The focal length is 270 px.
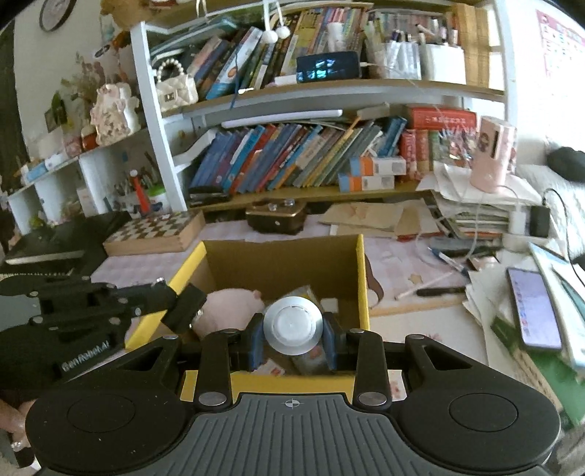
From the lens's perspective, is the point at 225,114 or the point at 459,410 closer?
the point at 459,410

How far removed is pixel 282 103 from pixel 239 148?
0.615 ft

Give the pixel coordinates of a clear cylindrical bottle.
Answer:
(293, 326)

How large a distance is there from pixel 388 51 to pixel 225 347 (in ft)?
2.140

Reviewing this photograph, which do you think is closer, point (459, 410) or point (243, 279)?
point (459, 410)

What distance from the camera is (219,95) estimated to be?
2.056ft

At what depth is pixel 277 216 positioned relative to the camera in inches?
23.67

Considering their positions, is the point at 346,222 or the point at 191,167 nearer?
the point at 346,222

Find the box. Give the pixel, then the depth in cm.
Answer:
(360, 278), 29.3 cm

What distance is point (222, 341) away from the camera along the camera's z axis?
86 millimetres

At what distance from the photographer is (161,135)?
612 millimetres

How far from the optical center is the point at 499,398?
4.6 centimetres

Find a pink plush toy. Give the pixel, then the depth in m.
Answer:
[230,298], 0.343 m

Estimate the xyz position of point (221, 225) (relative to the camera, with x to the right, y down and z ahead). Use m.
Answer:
(-0.194, -0.075, 0.716)

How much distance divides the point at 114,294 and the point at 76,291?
0.031 m

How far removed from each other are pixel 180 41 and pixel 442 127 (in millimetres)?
733

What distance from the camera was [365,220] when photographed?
612mm

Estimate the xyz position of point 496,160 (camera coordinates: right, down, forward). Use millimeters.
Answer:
(430, -196, 438)

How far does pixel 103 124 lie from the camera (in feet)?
1.917

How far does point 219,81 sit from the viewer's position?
22.91 inches
